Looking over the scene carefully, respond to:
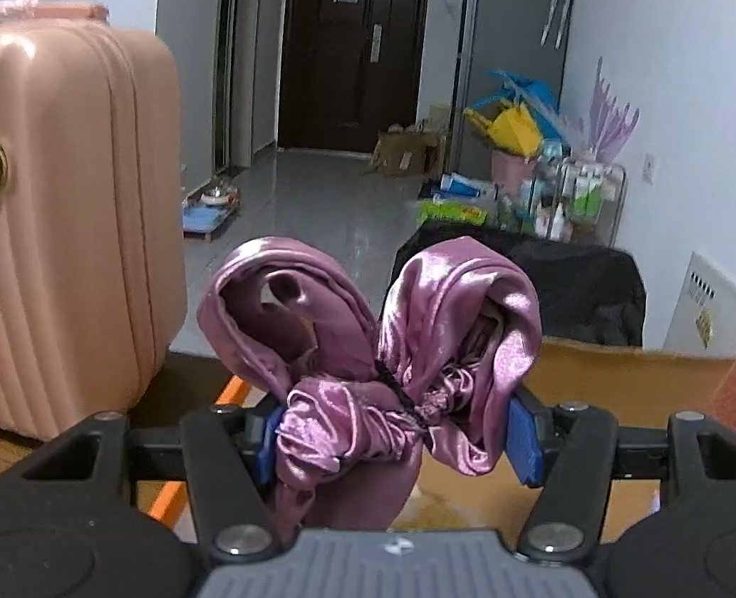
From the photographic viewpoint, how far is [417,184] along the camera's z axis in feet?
12.332

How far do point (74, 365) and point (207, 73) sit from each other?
3110mm

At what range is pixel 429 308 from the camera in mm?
130

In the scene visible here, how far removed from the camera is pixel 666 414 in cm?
32.5

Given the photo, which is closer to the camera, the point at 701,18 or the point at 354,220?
the point at 701,18

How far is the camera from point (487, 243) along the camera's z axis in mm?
1042

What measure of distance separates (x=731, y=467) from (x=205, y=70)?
3285mm

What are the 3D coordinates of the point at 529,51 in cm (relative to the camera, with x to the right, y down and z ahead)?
(83.3, -127.7, 246.8)

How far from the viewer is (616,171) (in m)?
1.654

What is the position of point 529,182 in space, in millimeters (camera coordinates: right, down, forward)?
(688, -496, 2174)

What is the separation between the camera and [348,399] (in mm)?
118

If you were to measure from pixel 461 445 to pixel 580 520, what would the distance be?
0.066 meters

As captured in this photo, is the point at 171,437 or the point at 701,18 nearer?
the point at 171,437

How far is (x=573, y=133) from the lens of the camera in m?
2.256

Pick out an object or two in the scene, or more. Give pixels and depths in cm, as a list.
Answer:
- purple satin scrunchie bow [375, 338]: 13.2 cm

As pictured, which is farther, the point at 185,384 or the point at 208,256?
the point at 208,256

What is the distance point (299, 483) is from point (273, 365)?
0.030 metres

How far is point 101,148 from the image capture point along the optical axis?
8.90 inches
